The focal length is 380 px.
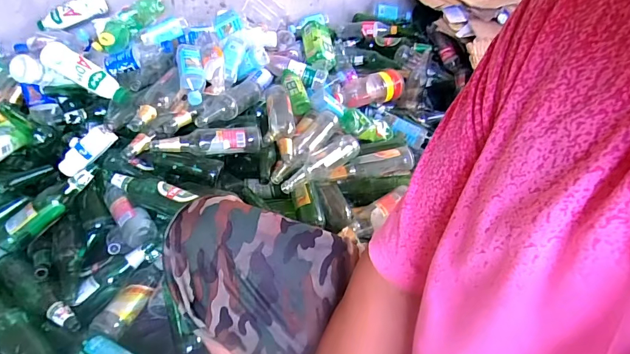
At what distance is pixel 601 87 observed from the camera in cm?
18.6

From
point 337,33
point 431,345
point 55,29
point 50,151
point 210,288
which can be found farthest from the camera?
point 337,33

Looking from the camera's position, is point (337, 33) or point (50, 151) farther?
point (337, 33)

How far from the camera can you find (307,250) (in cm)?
45.6

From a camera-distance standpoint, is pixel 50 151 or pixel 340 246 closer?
pixel 340 246

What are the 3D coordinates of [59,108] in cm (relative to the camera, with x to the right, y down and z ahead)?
(-66.3, -17.8, 100.0)

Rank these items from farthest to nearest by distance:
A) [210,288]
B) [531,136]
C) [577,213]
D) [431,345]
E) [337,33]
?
1. [337,33]
2. [210,288]
3. [431,345]
4. [531,136]
5. [577,213]

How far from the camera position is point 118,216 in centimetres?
91.0

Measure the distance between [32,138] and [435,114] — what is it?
1.18 m

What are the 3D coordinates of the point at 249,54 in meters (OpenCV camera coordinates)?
(-0.183, -0.340, 1.055)

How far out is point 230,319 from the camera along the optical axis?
1.459ft

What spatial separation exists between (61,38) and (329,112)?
0.79 metres

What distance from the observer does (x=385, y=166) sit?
3.426 feet

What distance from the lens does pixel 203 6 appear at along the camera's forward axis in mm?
1289

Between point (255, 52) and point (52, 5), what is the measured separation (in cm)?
64.2

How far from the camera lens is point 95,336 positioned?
794 millimetres

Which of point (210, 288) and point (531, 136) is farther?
point (210, 288)

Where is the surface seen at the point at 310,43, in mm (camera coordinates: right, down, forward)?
(-15, -440, 1249)

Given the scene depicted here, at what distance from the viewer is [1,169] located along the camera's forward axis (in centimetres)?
95.1

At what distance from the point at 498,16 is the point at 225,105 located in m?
0.96

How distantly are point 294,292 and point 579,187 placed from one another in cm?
32.2

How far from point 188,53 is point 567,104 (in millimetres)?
937

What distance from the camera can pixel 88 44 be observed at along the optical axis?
108.3 cm
